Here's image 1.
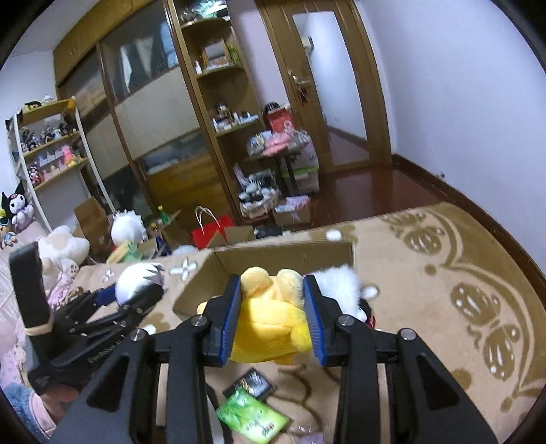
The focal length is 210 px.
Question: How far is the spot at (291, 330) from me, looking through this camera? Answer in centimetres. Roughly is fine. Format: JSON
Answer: {"value_cm": 10}

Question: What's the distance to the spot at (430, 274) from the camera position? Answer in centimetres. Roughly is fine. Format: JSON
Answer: {"value_cm": 28}

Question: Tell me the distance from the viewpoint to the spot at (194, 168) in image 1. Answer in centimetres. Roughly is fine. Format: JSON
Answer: {"value_cm": 143}

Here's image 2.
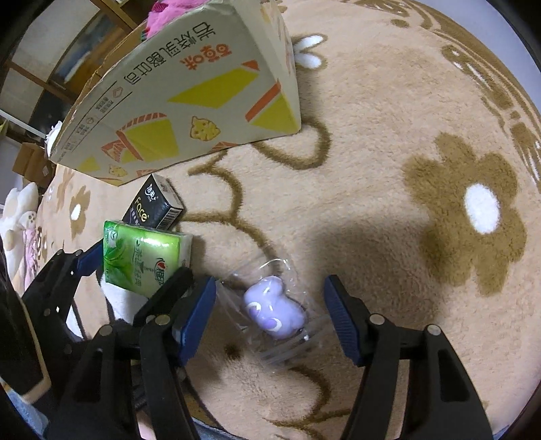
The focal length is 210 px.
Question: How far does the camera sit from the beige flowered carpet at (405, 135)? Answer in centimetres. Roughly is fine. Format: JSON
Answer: {"value_cm": 11}

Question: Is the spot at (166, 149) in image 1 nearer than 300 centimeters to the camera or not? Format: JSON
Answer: {"value": true}

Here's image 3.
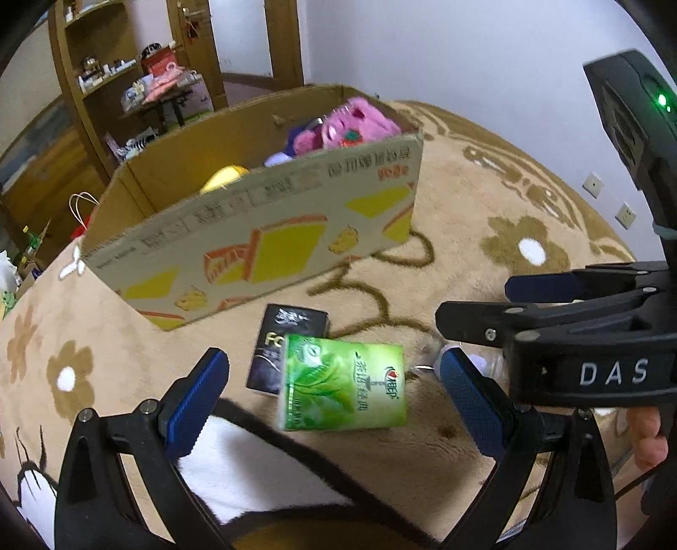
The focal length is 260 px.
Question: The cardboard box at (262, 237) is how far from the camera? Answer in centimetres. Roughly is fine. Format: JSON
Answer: {"value_cm": 16}

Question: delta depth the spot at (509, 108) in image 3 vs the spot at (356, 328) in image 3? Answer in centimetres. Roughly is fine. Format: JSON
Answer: {"value_cm": 57}

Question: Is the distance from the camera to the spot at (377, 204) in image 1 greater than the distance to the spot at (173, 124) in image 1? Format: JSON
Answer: {"value": true}

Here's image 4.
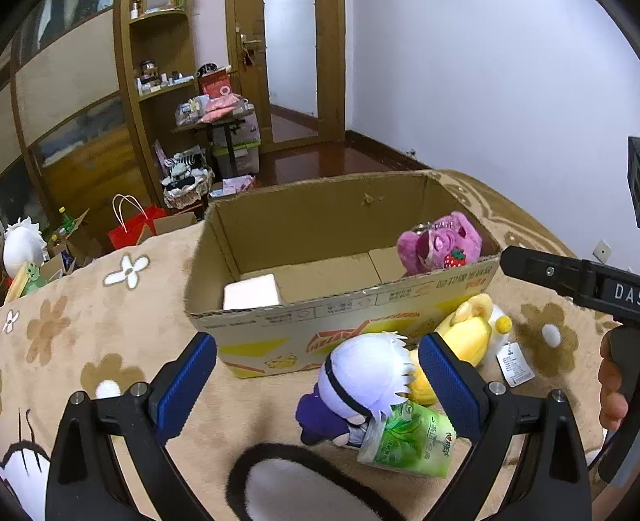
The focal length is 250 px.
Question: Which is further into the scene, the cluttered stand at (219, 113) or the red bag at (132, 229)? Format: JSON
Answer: {"value": "cluttered stand"}

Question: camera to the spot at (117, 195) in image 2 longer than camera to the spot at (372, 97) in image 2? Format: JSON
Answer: {"value": true}

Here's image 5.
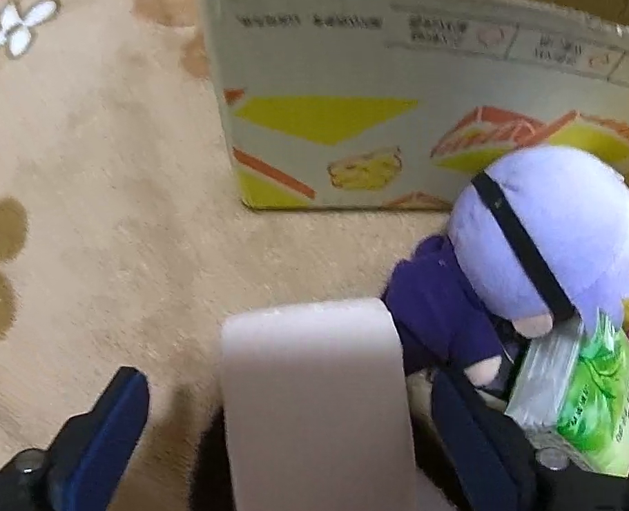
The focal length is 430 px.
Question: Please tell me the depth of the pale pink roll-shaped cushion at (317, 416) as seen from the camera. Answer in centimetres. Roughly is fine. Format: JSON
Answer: {"value_cm": 10}

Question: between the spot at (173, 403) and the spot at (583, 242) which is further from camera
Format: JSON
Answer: {"value": "spot at (173, 403)"}

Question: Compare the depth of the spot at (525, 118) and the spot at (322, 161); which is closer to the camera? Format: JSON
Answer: {"value": "spot at (525, 118)"}

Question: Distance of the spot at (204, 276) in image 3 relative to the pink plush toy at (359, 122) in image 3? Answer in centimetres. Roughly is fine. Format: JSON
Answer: {"value_cm": 14}

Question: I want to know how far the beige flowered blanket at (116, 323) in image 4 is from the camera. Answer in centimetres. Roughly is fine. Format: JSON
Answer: {"value_cm": 25}

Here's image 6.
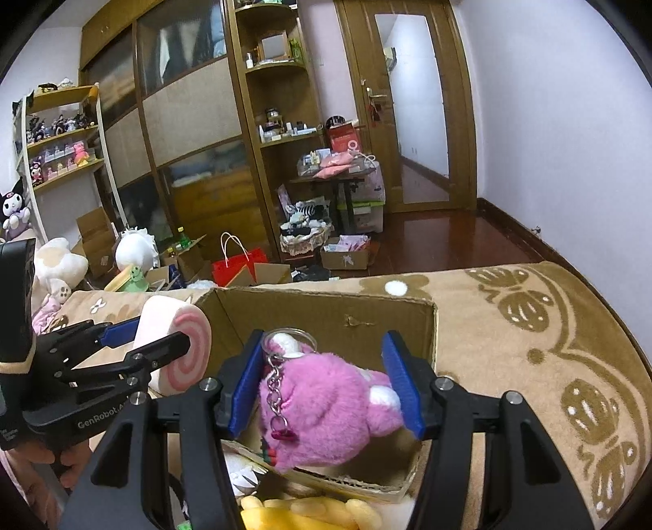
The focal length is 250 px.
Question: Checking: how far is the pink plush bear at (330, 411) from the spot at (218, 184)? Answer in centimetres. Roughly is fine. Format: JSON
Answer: {"value_cm": 153}

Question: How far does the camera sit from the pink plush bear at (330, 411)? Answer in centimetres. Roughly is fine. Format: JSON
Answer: {"value_cm": 8}

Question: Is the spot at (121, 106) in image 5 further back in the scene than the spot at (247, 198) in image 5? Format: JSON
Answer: {"value": true}

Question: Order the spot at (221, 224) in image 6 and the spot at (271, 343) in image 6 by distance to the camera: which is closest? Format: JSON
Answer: {"value": "spot at (271, 343) in image 6"}

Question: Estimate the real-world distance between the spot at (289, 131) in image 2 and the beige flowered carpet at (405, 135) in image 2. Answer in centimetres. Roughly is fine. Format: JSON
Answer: {"value_cm": 8}

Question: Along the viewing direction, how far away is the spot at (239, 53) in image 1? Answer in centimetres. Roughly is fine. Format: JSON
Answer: {"value_cm": 111}

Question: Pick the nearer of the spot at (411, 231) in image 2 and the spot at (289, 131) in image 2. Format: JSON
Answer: {"value": "spot at (411, 231) in image 2"}

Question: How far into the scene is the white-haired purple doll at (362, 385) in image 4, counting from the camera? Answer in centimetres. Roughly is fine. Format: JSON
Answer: {"value_cm": 14}

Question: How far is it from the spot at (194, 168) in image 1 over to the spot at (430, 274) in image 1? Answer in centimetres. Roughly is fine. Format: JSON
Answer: {"value_cm": 151}

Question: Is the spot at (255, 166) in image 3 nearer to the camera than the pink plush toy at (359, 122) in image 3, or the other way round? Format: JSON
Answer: {"value": "pink plush toy at (359, 122) in image 3"}

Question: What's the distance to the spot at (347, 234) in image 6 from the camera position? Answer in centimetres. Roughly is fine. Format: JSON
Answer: {"value_cm": 143}

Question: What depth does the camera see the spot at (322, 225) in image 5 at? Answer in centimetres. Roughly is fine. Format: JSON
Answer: {"value_cm": 18}

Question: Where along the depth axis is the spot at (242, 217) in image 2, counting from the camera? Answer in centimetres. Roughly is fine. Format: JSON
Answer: {"value_cm": 15}

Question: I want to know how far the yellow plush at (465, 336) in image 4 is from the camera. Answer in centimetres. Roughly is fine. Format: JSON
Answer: {"value_cm": 15}

